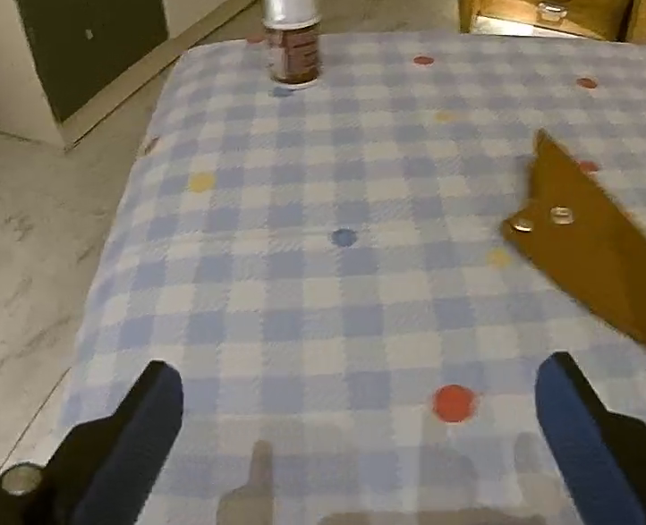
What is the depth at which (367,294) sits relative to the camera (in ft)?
0.72

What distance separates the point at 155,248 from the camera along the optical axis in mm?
242

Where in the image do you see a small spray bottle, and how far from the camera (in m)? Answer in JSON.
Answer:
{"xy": [289, 9], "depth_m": 0.292}

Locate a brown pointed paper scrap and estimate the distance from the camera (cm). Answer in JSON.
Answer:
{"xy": [611, 251], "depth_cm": 22.5}

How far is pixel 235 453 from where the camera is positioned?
176 millimetres

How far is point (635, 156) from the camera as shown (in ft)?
0.89

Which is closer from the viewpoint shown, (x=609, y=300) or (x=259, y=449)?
(x=259, y=449)

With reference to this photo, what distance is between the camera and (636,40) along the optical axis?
1.10m

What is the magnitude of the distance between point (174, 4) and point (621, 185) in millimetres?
1176

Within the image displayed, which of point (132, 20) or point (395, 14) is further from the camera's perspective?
point (395, 14)

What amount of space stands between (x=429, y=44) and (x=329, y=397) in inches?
10.91

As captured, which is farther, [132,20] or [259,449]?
[132,20]

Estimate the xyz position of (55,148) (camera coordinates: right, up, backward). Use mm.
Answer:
(-557, 229, -1031)

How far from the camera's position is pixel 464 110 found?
0.30m

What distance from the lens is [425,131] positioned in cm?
29.1

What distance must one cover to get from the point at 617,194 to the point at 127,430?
0.25m

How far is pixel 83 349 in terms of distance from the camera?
21.7 cm

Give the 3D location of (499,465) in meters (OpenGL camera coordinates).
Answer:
(0.057, -0.068, -0.166)

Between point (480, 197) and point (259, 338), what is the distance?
0.409ft
